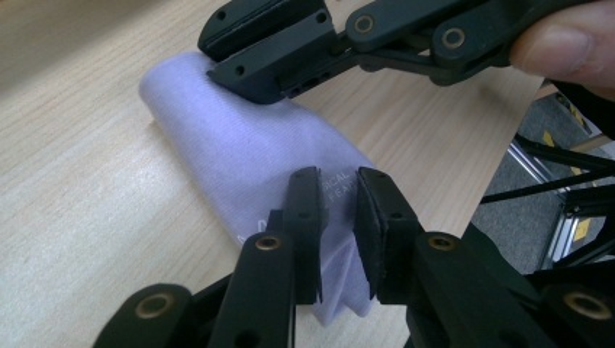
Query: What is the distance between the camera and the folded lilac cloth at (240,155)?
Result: Around 3.5 inches.
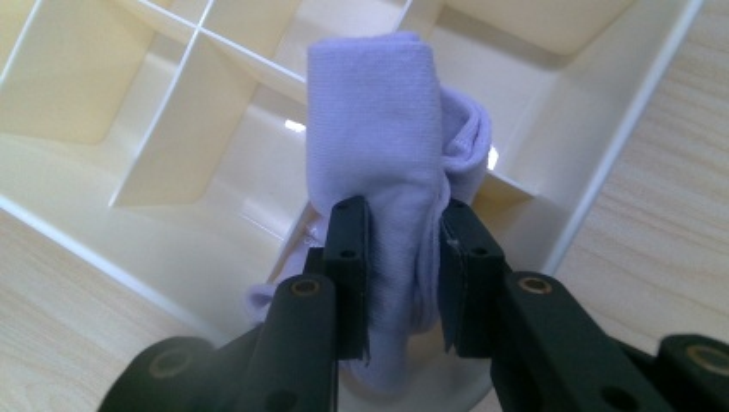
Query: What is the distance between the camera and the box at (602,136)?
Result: Around 3.1 inches.
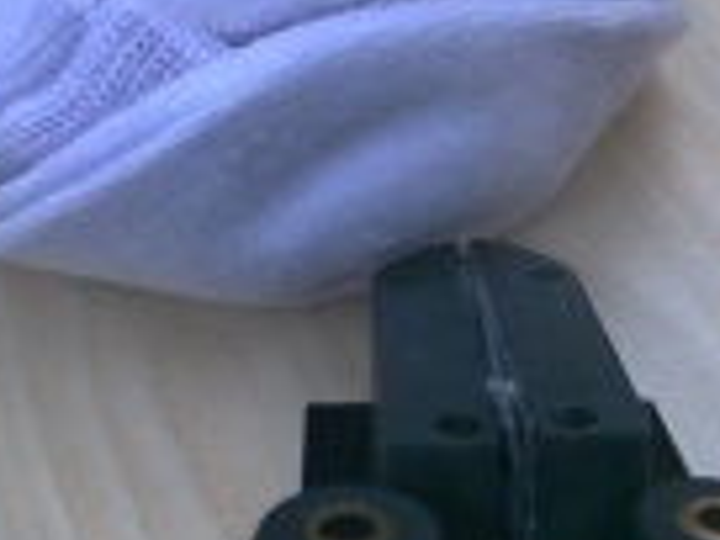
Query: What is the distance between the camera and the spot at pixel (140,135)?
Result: Around 3.5 inches.
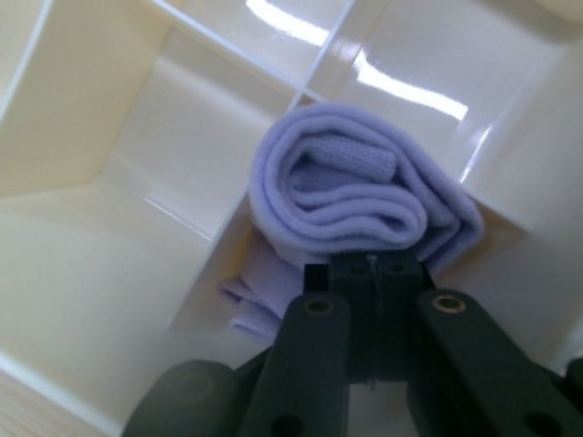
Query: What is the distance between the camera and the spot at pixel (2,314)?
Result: Around 3.0 inches.
